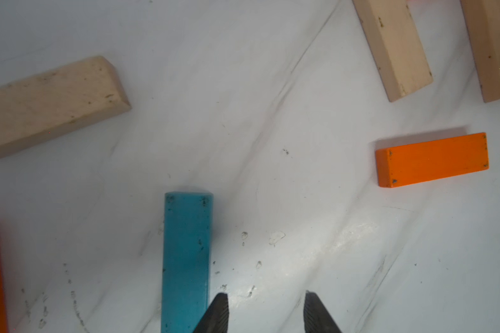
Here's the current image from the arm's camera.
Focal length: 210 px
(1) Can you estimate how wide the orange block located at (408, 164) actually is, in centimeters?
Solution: roughly 2.7 centimeters
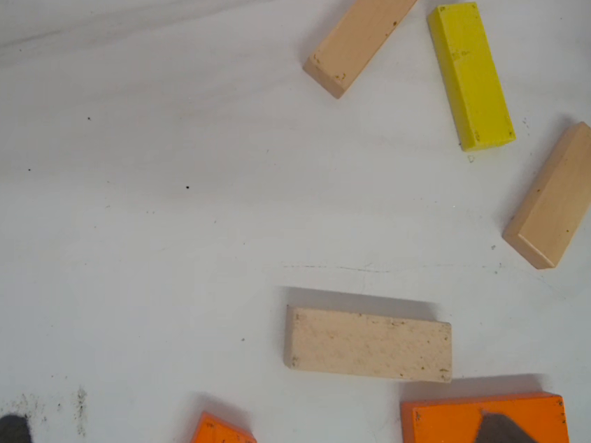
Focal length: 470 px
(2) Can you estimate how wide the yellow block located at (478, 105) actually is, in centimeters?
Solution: roughly 3.2 centimeters
